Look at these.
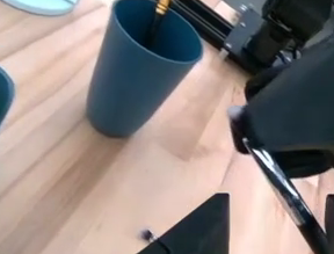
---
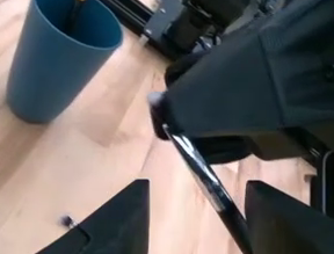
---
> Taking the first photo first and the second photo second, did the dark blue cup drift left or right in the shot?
left
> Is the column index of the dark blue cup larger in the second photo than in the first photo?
no
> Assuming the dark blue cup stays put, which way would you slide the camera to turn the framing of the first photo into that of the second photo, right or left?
right
